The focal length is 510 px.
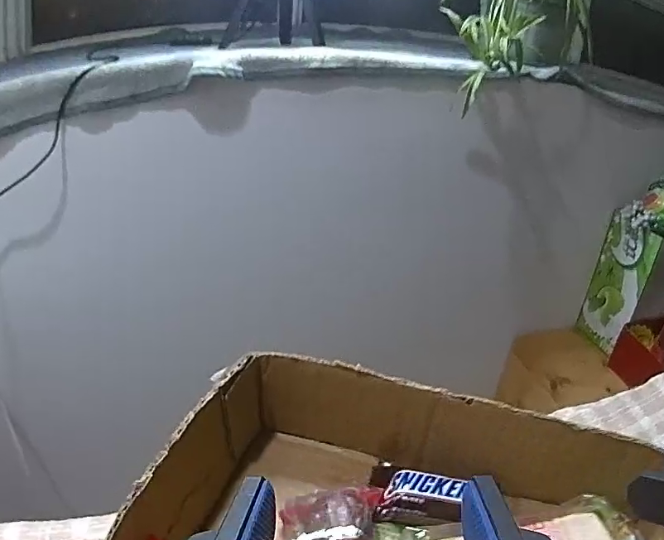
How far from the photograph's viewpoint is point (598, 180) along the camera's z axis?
71.9cm

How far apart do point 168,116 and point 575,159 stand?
55.9 cm

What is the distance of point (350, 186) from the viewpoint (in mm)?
618

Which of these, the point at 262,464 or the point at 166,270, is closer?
the point at 262,464

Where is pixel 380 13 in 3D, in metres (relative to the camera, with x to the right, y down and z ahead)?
(0.115, -0.691, 1.238)

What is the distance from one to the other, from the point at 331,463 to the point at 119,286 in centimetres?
41.6

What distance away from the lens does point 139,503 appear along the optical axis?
187mm

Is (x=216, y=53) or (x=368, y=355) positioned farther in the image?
(x=368, y=355)

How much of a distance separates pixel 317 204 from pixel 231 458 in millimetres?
397

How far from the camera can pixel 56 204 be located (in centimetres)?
52.1

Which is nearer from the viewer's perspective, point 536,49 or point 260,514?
point 260,514

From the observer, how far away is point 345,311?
2.301ft

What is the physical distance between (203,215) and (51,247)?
0.616 feet

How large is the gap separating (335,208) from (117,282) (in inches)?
11.06

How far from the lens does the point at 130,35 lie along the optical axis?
1.111 meters

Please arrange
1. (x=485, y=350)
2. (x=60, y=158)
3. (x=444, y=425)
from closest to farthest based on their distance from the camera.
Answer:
(x=444, y=425) → (x=60, y=158) → (x=485, y=350)

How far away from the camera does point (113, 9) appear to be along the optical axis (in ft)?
3.510

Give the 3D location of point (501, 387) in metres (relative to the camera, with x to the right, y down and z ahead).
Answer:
(0.305, 0.206, 0.864)

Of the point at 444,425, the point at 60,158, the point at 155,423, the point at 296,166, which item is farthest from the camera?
the point at 155,423

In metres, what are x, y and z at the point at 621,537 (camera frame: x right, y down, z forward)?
(0.148, 0.132, 0.202)

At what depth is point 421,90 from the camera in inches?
22.90

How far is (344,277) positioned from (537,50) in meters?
0.409

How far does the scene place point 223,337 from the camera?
2.176ft
